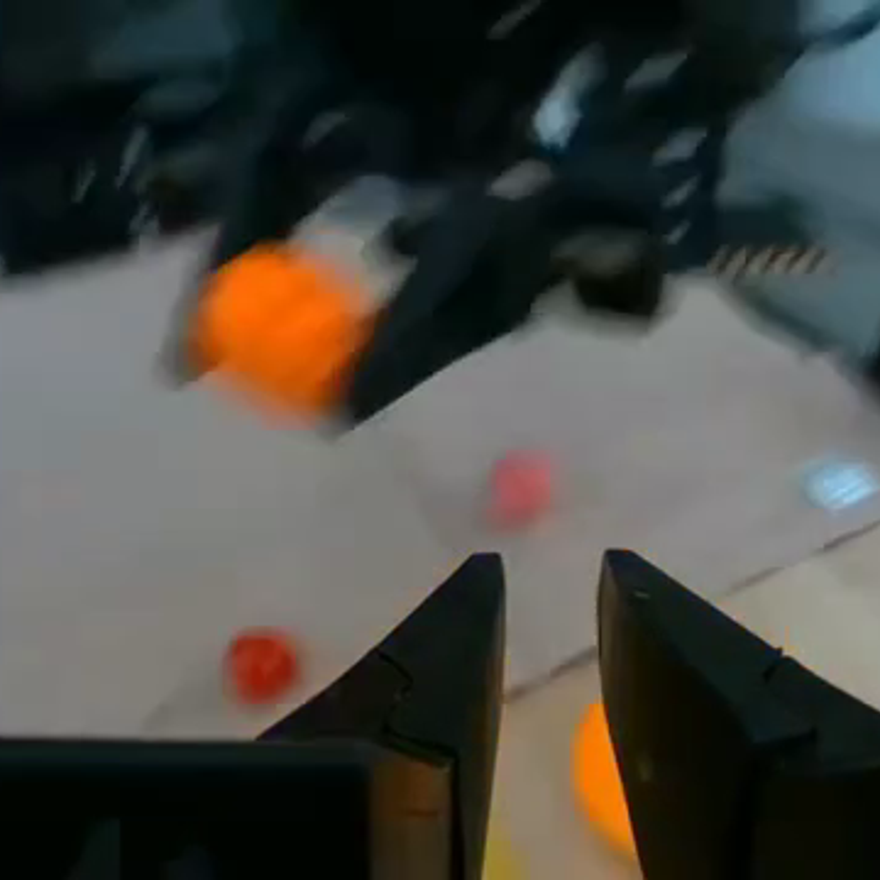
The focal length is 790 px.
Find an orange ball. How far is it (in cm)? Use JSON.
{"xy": [279, 333], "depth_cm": 22.1}
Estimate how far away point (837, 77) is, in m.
2.920
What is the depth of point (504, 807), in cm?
24.8
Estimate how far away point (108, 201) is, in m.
0.578
